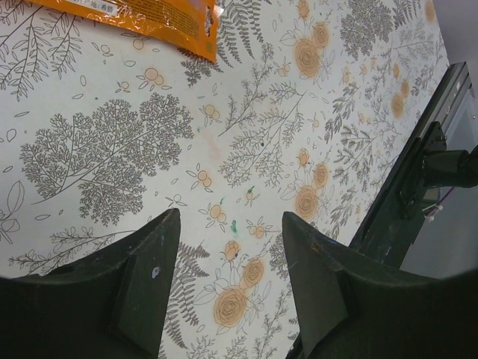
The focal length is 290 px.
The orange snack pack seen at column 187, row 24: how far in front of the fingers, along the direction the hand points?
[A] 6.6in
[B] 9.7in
[A]

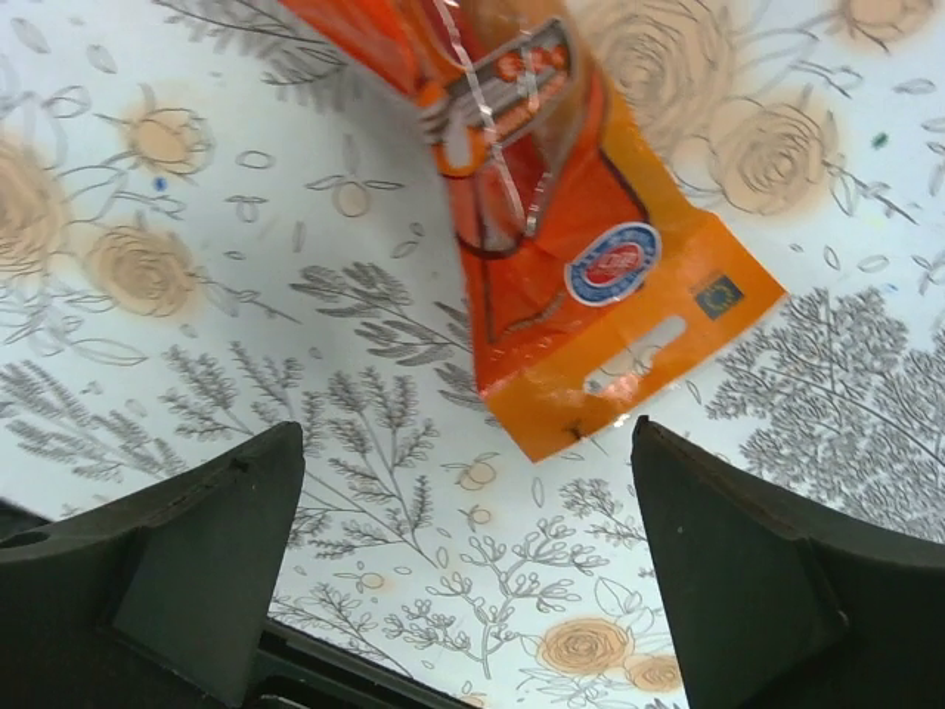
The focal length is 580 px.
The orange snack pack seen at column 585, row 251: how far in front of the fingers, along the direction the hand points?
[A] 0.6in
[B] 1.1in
[A]

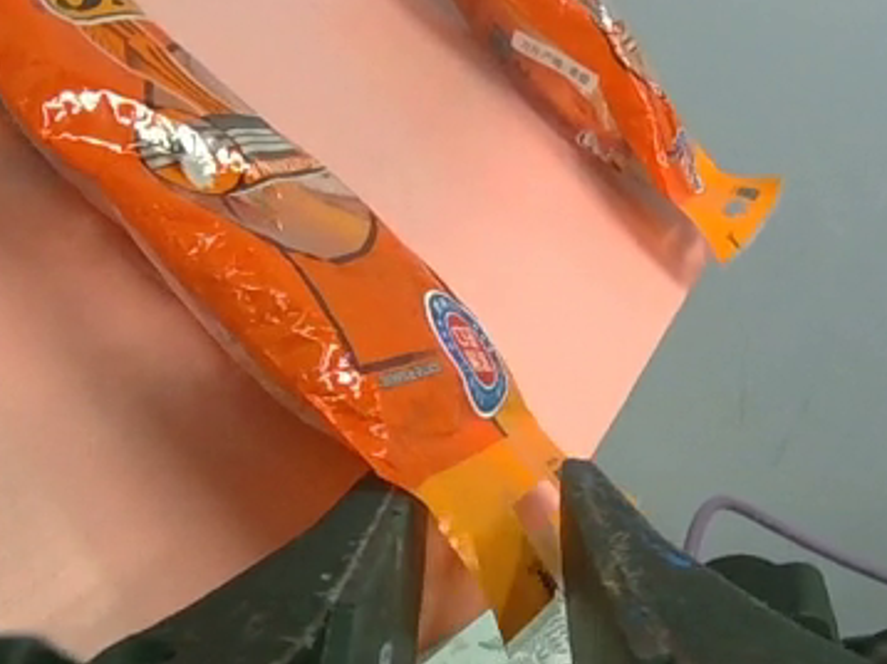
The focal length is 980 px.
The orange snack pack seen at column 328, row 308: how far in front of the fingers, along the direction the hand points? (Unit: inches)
0.5in.

